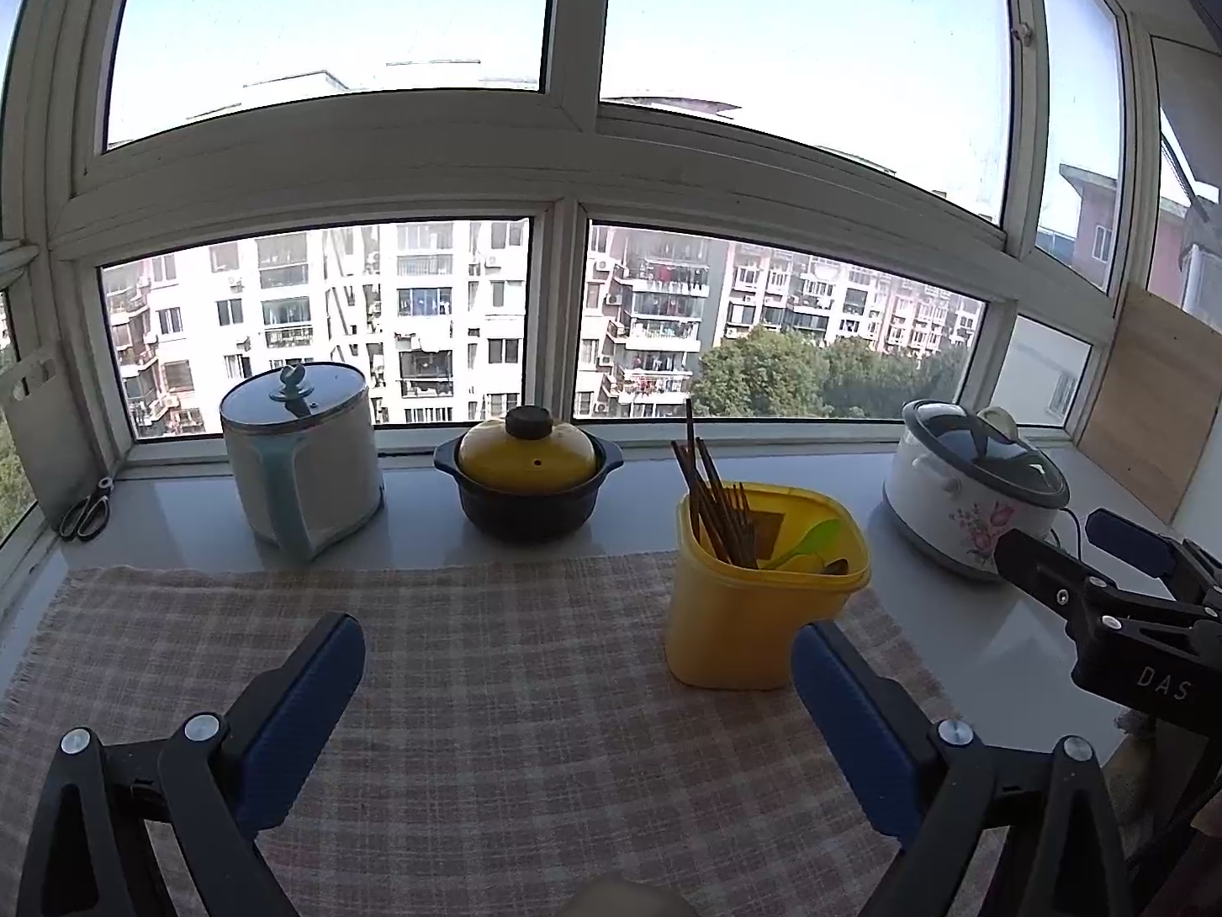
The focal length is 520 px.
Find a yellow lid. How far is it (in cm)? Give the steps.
Position in the image: (526, 455)
Opposite edges: (458, 450), (593, 450)
Size in pixels = 593 - 458 = 135 px
True size ≈ 14.0 cm
Distance = focal length × true size / size in pixels = 520 × 14.0 / 135 = 53.9 cm
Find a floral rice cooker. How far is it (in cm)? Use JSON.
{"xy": [965, 482], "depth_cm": 46.6}
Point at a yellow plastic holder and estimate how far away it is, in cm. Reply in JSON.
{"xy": [732, 626], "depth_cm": 34.1}
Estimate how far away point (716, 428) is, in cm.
77.2
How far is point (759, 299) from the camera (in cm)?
69.3
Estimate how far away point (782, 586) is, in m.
0.309
